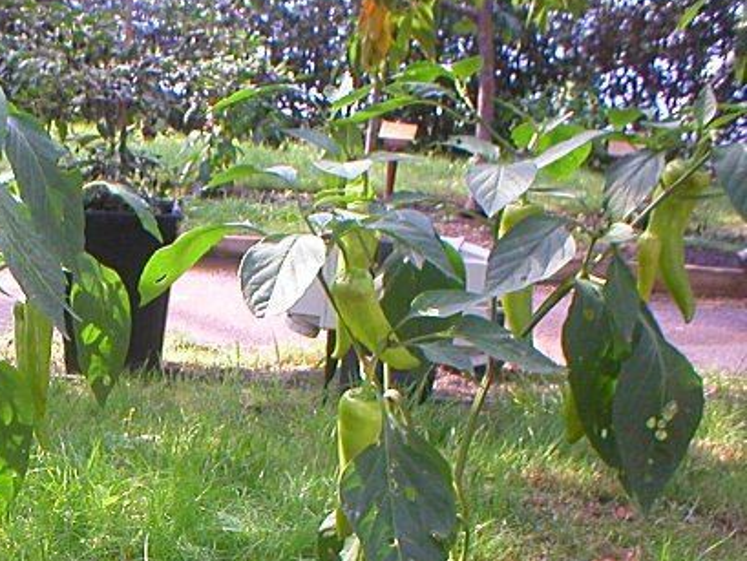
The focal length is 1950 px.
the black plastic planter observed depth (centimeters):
308
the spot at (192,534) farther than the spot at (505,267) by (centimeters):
87
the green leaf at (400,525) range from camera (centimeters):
111
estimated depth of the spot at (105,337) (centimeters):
134
